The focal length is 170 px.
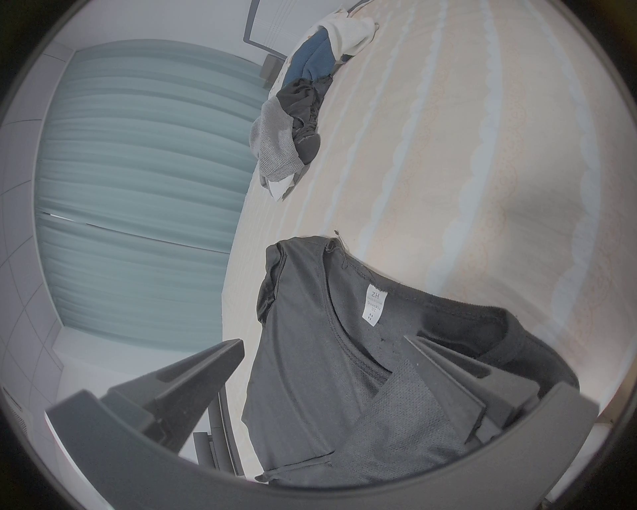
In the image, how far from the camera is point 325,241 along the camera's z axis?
203 millimetres

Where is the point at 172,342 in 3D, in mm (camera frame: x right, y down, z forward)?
(-1961, 1174, 1725)

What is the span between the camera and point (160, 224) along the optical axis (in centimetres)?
117.0

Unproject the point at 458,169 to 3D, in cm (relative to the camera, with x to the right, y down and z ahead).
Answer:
(10.4, -6.3, 9.7)

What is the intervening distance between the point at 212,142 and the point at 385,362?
65.04 inches

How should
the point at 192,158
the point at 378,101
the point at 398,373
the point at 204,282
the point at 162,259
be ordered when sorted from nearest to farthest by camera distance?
the point at 398,373, the point at 378,101, the point at 192,158, the point at 162,259, the point at 204,282

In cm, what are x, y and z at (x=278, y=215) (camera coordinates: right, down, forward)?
(-9.2, -9.3, 39.5)

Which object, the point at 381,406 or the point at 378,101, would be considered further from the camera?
the point at 378,101

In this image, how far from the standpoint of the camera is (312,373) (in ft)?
0.618

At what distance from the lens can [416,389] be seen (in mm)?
84

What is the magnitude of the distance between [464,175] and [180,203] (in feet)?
5.637

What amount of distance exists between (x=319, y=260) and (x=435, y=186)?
142 millimetres

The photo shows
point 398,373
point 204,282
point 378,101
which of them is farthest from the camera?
point 204,282

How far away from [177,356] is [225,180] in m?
2.402

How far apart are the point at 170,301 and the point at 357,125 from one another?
7.358 ft

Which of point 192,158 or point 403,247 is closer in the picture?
point 403,247

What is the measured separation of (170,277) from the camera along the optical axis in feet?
4.599

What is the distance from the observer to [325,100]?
319mm

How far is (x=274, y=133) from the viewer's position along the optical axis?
0.928 ft

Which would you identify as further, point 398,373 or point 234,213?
point 234,213

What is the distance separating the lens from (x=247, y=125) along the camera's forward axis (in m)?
1.143

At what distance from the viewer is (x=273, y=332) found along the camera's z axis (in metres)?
0.296

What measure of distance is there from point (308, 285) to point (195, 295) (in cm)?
195.5
